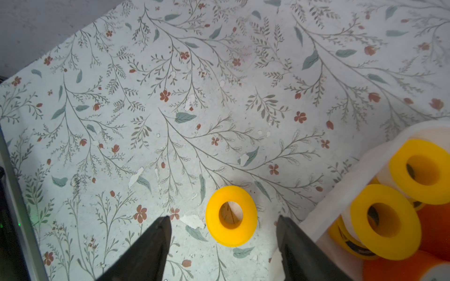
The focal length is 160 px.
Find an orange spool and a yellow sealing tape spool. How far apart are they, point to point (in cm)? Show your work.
Orange spool: pixel (377, 269), depth ≈ 15.7 cm
Yellow sealing tape spool: pixel (232, 234), depth ≈ 17.1 cm
Offset in the image plane ≈ 14.7 cm
Depth offset = 17.1 − 15.7 = 1.4 cm
Distance = √(offset in the image plane² + depth offset²) = √(14.7² + 1.4²) = 14.8 cm
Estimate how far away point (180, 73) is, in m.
0.27
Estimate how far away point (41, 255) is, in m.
0.21
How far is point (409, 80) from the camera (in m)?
0.23
